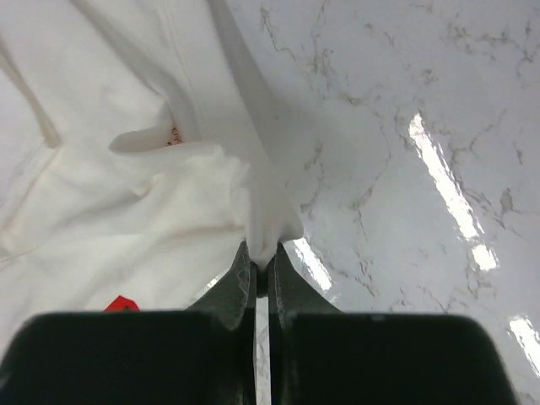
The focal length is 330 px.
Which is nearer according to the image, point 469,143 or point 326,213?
point 469,143

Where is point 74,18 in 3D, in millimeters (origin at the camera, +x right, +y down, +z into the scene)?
(-111, -106, 187)

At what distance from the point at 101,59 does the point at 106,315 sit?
19.9 centimetres

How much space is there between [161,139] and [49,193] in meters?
0.11

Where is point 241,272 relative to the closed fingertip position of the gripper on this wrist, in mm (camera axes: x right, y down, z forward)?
(-7, 1, -44)

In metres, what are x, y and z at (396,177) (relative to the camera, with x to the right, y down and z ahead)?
(0.064, -0.013, 0.165)

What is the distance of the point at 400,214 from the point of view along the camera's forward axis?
0.17 metres

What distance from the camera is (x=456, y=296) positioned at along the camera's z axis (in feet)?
0.58

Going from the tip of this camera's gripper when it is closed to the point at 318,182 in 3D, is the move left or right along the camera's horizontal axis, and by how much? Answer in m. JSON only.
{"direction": "right", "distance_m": 0.029}

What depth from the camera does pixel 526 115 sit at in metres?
0.14

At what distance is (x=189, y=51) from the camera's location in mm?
172

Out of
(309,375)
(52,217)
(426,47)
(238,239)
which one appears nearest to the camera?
(309,375)

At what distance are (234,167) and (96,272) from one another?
0.472 feet

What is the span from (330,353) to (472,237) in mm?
164

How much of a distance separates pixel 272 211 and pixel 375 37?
0.09m

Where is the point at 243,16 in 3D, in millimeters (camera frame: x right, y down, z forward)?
(-12, -93, 163)

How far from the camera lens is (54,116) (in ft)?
0.71

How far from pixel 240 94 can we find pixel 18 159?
6.92 inches

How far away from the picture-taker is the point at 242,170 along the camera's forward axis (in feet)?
0.58

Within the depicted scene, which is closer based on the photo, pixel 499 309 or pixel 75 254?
pixel 499 309

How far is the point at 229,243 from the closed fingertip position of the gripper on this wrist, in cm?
5.0

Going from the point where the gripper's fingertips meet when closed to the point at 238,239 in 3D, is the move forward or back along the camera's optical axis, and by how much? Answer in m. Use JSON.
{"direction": "forward", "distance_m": 0.043}

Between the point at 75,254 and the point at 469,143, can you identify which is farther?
the point at 75,254

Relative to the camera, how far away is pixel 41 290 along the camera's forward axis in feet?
0.88

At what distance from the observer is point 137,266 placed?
22.6cm

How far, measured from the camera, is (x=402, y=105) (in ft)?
0.51

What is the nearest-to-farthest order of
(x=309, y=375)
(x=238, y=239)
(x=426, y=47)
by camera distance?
(x=309, y=375) → (x=426, y=47) → (x=238, y=239)
